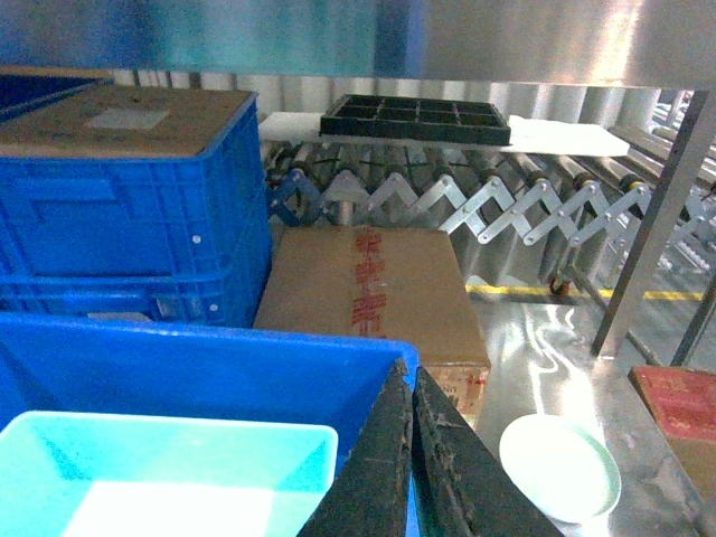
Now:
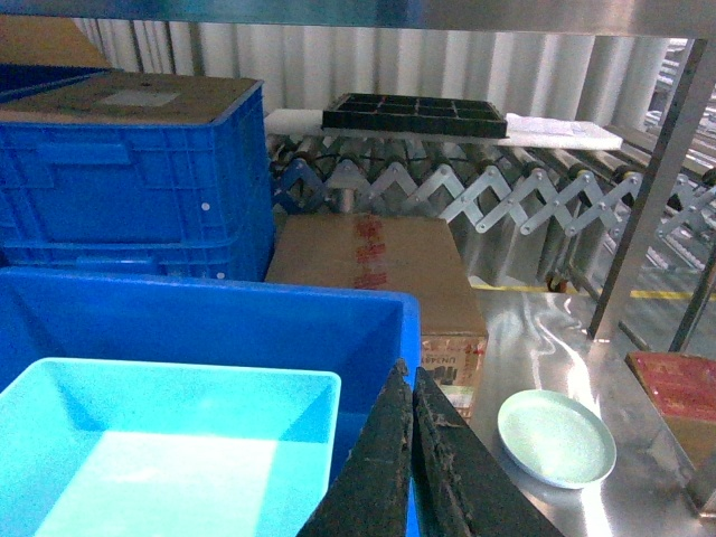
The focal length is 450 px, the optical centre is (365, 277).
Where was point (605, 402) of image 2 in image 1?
[609, 425]
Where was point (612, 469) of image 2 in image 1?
[617, 501]
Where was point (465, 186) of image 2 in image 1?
[468, 196]
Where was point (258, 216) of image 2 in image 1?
[254, 236]
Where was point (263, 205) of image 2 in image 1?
[258, 224]
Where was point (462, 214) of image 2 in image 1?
[464, 225]
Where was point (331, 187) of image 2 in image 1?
[329, 199]
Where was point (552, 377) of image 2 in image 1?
[554, 398]
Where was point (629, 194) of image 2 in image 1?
[636, 204]
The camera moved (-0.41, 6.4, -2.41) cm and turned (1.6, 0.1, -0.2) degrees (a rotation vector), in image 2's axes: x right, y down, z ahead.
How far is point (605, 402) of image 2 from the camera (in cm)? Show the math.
Same point in image 1: (609, 425)
Lens distortion: small
Without the rotation = (609, 425) rotated by (-1.6, -0.1, 0.2) degrees = (610, 440)
Disparity in y = 440 - 402 = 38 px
Pixels from centre = 440 - 277 = 163 px
Depth = (focal length * move down - pixels from centre * move ahead) / disparity = (450 * 6.4 - 163 * (-2.41)) / 38 = (2880 - (-392.83)) / 38 = 3272.83 / 38 = 86.1 cm
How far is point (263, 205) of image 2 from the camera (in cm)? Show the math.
Same point in image 1: (258, 224)
Lens distortion: small
Without the rotation = (258, 224) rotated by (-1.6, -0.1, 0.2) degrees = (258, 236)
Disparity in y = 236 - 205 = 31 px
Pixels from centre = 236 - 277 = -41 px
Depth = (focal length * move down - pixels from centre * move ahead) / disparity = (450 * 6.4 - (-41) * (-2.41)) / 31 = (2880 - 98.81) / 31 = 2781.19 / 31 = 89.7 cm
